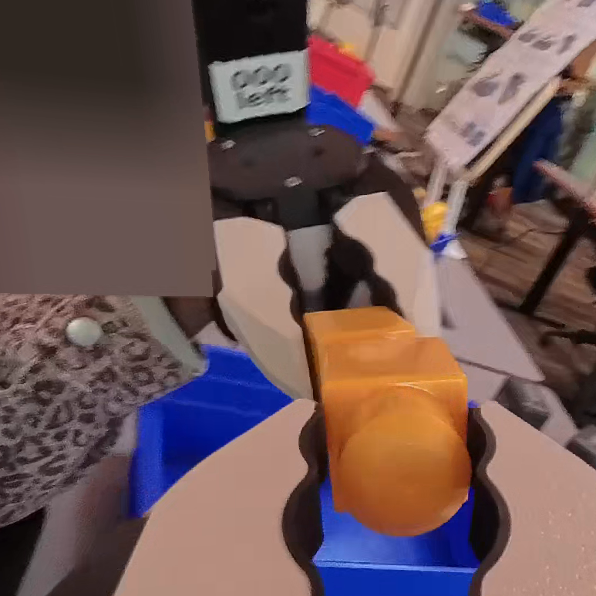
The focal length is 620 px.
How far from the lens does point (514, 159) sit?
464.2 cm

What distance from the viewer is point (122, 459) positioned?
506mm

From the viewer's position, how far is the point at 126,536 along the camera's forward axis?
0.293ft

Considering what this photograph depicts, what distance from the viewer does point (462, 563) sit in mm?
501

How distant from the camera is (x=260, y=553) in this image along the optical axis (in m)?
0.083

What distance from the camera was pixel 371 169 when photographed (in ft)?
0.952

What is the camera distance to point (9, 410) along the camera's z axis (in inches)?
12.98

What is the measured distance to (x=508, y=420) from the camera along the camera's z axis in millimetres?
112
